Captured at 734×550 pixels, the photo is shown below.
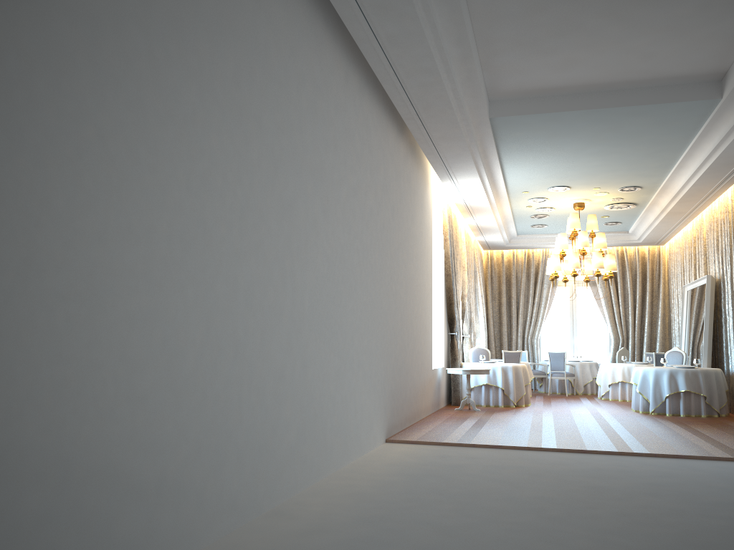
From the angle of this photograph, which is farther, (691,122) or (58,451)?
(691,122)

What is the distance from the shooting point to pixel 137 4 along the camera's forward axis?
316cm

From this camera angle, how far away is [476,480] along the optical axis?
223 inches

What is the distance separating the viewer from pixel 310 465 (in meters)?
5.35

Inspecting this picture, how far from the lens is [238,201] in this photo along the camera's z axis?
4.17 m

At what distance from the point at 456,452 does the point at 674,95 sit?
5.33m

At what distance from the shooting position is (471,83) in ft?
24.8

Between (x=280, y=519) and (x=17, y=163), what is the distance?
2.91m

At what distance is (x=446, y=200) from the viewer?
12597mm

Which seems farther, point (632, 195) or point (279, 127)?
point (632, 195)

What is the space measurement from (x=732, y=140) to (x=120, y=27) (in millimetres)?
8541

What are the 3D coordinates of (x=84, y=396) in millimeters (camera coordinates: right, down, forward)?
(-1222, 525, 2748)

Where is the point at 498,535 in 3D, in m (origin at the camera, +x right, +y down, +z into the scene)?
(0.83, 1.65, 4.01)

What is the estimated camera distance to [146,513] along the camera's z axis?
3.16 metres

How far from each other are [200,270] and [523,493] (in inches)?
128

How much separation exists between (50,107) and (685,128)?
8895mm

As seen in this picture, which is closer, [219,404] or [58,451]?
[58,451]

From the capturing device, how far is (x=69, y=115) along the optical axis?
269 centimetres

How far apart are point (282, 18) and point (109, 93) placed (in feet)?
7.78

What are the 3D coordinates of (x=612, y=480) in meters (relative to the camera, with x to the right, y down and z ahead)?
(2.22, 1.86, 5.74)

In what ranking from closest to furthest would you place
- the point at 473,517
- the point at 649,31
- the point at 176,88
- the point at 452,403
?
1. the point at 176,88
2. the point at 473,517
3. the point at 649,31
4. the point at 452,403

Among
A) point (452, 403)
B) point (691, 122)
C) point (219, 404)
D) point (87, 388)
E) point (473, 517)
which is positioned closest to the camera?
point (87, 388)

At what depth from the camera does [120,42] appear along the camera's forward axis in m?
3.03
